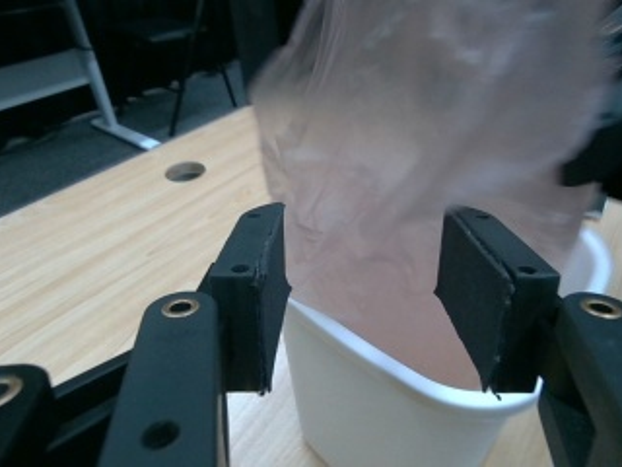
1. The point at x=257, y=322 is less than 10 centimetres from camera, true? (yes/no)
yes
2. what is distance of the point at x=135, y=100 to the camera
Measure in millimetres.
Close to 2299 millimetres.
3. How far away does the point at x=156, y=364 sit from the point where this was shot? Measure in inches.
It's 2.3 inches away.
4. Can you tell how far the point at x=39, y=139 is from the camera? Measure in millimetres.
Close to 1987 millimetres.
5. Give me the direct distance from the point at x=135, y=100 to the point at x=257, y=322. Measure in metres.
Best guess: 2.514 metres.
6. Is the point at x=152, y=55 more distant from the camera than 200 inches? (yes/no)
no
